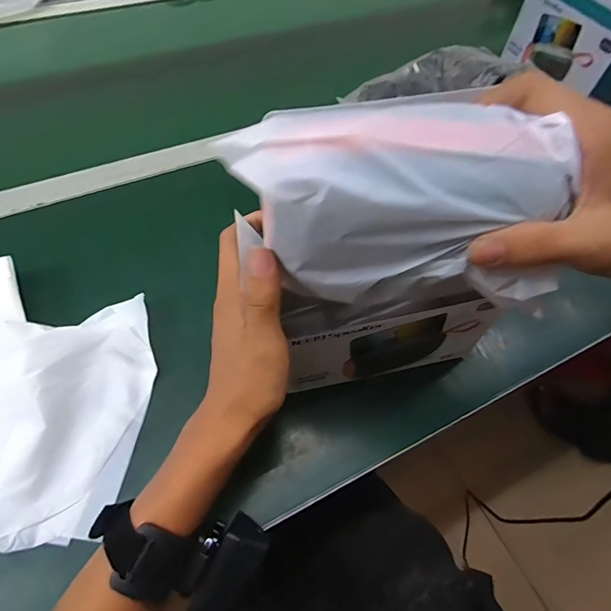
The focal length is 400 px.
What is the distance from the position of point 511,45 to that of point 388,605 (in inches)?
31.21

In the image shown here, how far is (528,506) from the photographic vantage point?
3.473 feet

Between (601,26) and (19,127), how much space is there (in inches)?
35.06

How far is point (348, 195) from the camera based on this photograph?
172 mm

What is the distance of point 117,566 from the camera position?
0.220 metres

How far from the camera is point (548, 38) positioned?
0.586 meters

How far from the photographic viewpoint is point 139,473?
0.312 meters

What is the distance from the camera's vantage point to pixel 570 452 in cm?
107.1

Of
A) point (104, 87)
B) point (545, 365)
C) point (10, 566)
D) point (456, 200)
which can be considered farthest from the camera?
point (104, 87)

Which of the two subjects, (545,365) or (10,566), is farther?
(545,365)

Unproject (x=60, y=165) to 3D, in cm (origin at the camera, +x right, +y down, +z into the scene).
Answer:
(-45.0, -25.7, 73.0)

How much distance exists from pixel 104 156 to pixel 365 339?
0.712 metres

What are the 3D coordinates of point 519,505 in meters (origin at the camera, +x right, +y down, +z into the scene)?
(0.574, 0.536, 1.065)

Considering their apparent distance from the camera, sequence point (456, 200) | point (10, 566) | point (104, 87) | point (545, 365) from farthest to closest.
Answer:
point (104, 87) → point (545, 365) → point (10, 566) → point (456, 200)

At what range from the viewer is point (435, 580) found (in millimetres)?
397

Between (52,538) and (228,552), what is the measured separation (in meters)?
0.136

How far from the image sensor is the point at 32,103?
26.70 inches

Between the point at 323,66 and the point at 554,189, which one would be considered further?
the point at 323,66

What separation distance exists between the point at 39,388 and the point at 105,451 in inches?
2.69

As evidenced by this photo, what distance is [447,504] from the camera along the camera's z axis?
3.730 feet

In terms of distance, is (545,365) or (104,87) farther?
(104,87)

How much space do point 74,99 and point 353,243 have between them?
0.754 m

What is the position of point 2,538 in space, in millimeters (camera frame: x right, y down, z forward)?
(-208, 160, 272)
